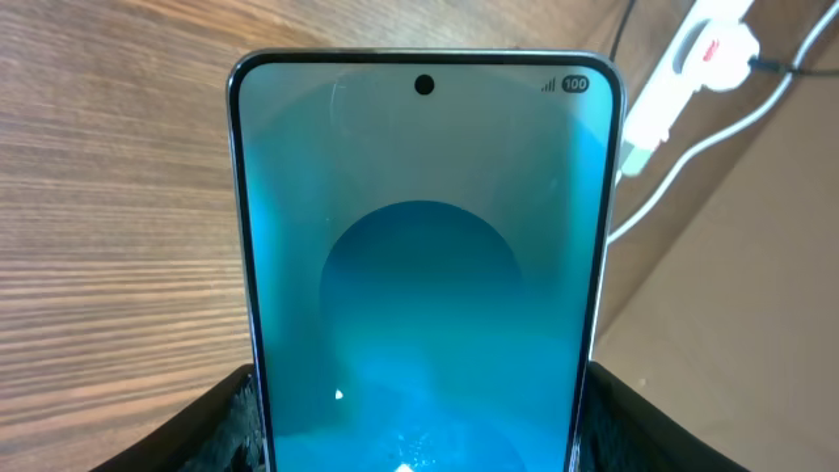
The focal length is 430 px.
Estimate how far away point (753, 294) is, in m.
0.685
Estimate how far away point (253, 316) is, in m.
0.084
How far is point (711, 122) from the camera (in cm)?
54.2
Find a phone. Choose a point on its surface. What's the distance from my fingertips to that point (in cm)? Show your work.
Where the fingertips would meet: pixel (416, 387), depth ~ 9.5 cm
Phone: pixel (424, 157), depth ~ 7.6 cm
Forward = object depth - fingertip depth = 7.6 - 9.5 = -1.9 cm
Right of the fingertips ~ 0.2 cm
Down from the fingertips ~ -4.8 cm
Distance = sqrt(forward**2 + right**2 + down**2) = sqrt((-1.9)**2 + 0.2**2 + (-4.8)**2) = 5.2 cm
